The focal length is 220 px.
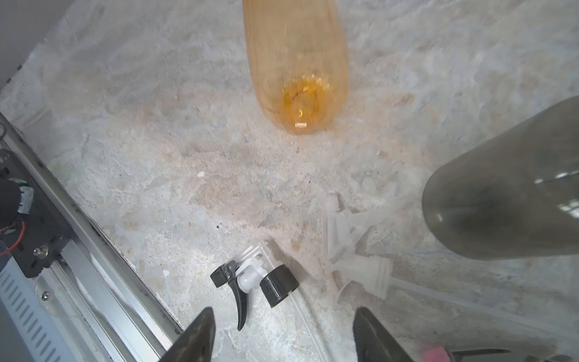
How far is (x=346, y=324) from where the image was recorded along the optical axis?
189 mm

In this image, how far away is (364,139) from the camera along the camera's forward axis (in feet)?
0.755

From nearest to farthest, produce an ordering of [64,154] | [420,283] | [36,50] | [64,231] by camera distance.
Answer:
1. [420,283]
2. [64,231]
3. [64,154]
4. [36,50]

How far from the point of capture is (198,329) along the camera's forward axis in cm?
7.5

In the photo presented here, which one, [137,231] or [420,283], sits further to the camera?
[137,231]

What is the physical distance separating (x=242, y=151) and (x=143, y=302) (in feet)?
0.627

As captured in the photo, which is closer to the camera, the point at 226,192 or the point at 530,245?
the point at 530,245

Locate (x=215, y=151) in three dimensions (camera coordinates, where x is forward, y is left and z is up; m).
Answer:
(0.260, 0.089, 0.032)

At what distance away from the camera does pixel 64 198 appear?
0.287m

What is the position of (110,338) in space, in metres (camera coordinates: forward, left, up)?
(0.223, 0.198, -0.162)

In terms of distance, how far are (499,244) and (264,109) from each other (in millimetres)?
235

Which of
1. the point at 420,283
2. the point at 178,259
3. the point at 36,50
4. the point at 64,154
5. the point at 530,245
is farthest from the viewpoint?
the point at 36,50

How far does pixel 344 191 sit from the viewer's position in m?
0.220

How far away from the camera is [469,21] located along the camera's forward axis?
0.245 meters

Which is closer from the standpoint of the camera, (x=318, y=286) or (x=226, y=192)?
(x=318, y=286)

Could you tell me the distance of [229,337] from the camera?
203 mm

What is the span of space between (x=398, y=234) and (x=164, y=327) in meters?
0.254

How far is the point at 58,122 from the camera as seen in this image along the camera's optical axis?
0.325 meters

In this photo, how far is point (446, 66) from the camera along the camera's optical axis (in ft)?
0.774

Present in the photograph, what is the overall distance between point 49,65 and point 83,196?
0.250 m

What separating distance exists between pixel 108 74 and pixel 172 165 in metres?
0.196

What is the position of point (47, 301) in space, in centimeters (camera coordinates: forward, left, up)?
(24.4, 29.3, -13.5)

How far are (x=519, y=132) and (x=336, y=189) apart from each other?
0.431ft
